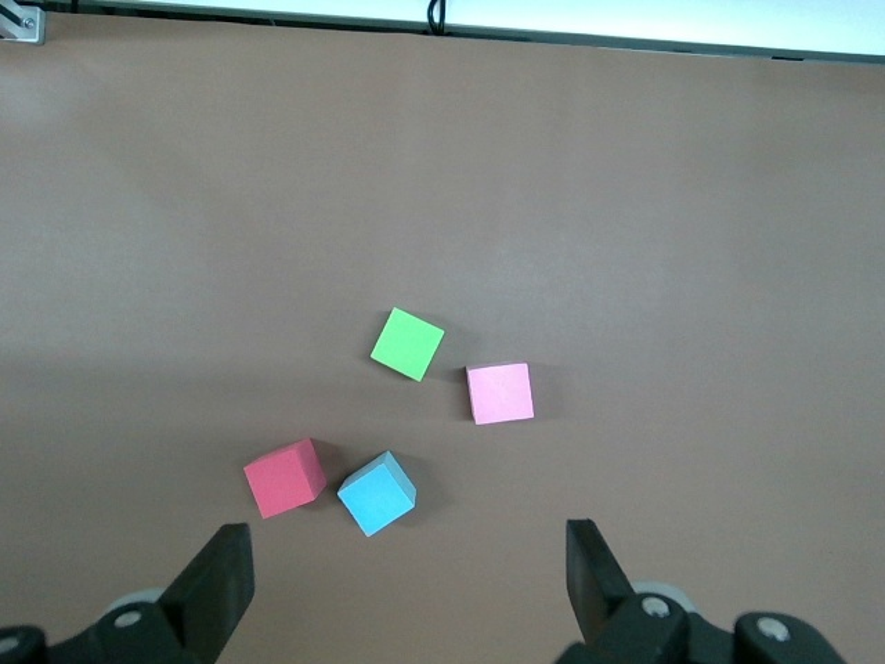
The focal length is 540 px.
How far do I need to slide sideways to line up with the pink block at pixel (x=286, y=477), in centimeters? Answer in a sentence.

Relative to the jaws, the side-to-side position of the pink block at pixel (x=286, y=477) is 15.4 centimeters left.

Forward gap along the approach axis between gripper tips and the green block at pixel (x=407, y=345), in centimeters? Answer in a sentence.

The approach-axis offset between the TCP and the green block at pixel (x=407, y=345) is 40.5 centimeters.

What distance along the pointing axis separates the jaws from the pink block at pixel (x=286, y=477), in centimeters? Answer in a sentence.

The axial distance from the jaws to the pink block at pixel (x=286, y=477) is 39.2 centimeters.

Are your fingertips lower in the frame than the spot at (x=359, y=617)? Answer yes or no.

No.

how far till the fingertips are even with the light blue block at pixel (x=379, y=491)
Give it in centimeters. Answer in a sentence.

Projected onto the approach axis, the distance from the fingertips to the light blue block at pixel (x=379, y=491) comes to 38.8 centimeters.

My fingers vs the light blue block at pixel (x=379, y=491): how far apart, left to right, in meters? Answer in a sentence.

Laterally, the light blue block at pixel (x=379, y=491) lies away from the gripper tips by 0.055 meters left.

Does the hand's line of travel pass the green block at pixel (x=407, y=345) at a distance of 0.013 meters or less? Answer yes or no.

no

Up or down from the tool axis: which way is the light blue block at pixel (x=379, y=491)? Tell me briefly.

Move down.

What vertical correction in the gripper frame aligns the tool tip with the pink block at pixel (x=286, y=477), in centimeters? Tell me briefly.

Go 13.9 centimeters down.

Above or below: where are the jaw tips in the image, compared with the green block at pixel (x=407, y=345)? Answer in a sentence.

The jaw tips appear below the green block at pixel (x=407, y=345) in the image.

